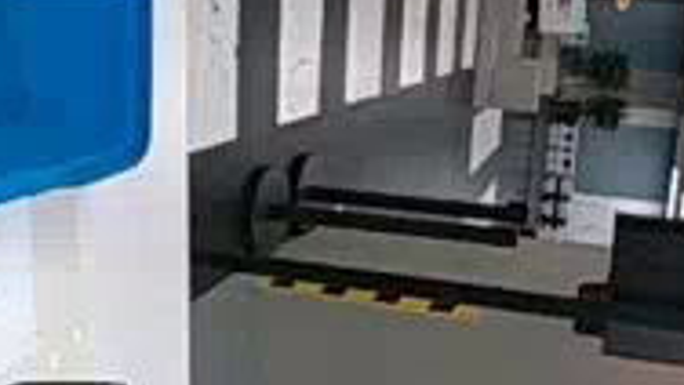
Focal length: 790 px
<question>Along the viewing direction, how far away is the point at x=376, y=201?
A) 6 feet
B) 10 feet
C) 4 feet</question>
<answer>B</answer>
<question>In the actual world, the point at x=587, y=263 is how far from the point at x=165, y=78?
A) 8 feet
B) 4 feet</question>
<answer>A</answer>
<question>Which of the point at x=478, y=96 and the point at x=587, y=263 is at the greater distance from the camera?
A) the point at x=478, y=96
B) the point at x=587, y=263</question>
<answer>A</answer>
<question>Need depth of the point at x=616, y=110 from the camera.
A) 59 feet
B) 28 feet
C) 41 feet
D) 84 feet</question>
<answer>C</answer>
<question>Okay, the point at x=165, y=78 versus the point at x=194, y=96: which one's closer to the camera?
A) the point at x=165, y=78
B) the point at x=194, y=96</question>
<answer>A</answer>
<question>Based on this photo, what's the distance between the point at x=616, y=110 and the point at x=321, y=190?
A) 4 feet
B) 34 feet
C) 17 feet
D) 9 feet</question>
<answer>B</answer>
